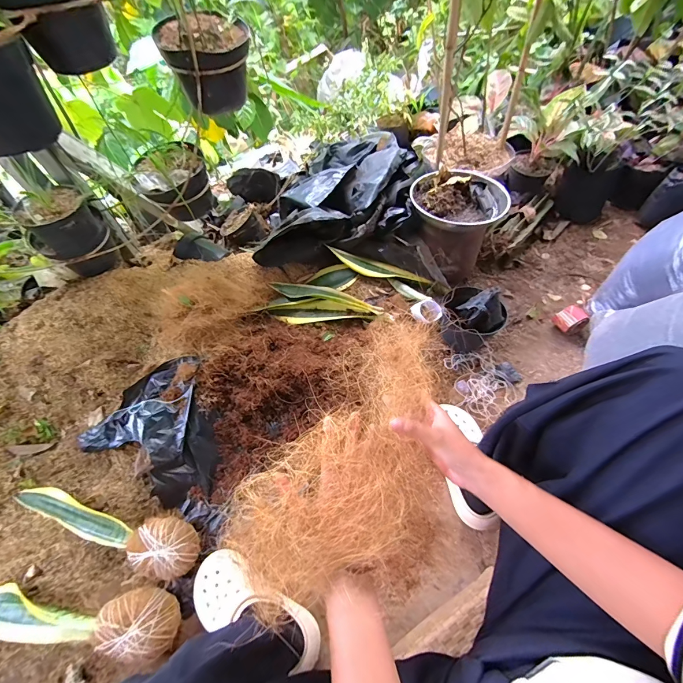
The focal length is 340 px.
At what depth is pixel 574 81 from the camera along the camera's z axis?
128.3 centimetres

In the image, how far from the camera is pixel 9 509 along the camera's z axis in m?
0.699

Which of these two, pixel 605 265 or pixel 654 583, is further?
pixel 605 265

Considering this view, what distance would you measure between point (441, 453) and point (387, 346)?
1.639 ft

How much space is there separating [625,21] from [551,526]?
218.6 centimetres

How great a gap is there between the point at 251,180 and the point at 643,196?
132.2cm

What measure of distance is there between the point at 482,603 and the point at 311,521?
1.110ft

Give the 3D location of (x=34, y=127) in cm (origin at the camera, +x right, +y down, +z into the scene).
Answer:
(-53.2, -37.1, 59.0)

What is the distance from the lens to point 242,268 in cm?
97.8

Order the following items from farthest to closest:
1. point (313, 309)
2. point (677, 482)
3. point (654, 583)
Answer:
point (313, 309) > point (677, 482) > point (654, 583)

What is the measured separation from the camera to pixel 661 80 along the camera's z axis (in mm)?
950

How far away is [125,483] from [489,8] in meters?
1.372

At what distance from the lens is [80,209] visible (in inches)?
31.99

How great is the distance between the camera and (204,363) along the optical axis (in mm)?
783

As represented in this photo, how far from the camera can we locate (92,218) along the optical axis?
2.821 ft

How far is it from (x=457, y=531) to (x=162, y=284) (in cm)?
93.2

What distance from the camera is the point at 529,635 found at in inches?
13.95

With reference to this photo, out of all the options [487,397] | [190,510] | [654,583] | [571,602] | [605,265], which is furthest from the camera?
[605,265]

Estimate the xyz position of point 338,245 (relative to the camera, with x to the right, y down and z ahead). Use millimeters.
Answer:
(-8, -281, 1000)

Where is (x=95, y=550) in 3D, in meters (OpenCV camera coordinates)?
(-0.490, 0.415, 0.676)

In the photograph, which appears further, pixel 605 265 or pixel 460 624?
pixel 605 265

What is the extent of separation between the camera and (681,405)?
33.7 centimetres

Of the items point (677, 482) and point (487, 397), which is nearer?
point (677, 482)
